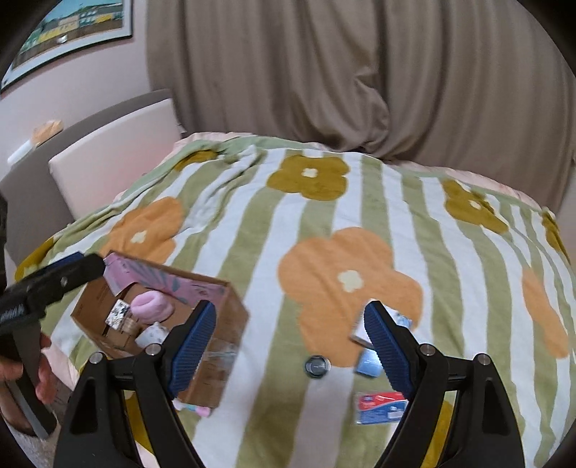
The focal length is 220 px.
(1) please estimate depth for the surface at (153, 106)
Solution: 719mm
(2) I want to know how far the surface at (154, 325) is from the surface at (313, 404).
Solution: 285mm
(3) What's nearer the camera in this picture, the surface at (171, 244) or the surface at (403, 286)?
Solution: the surface at (403, 286)
